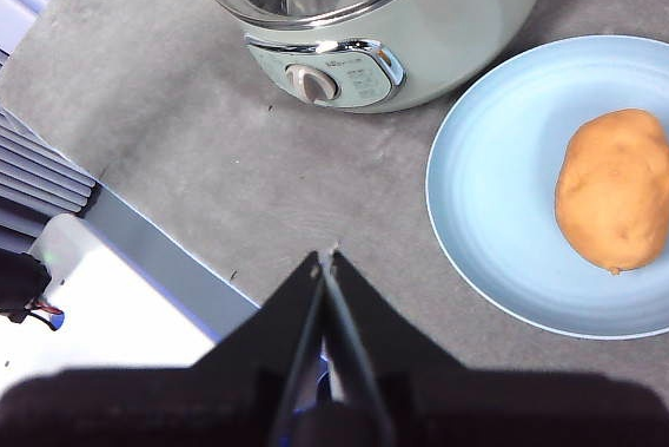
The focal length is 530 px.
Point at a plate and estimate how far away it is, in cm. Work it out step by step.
Position in the image: (492, 201)
Edge pixels: (558, 40), (558, 333)
Span in the image = 333 - 40 = 293 px
Real span ~ 20.0 cm
Distance from the camera = focal length * real span / span in the image = 530 * 20.0 / 293 = 36.2 cm
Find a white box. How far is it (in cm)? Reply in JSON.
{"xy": [117, 319], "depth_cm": 51.2}
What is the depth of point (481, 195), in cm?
38.1
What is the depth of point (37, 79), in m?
0.720
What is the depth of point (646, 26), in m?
0.383
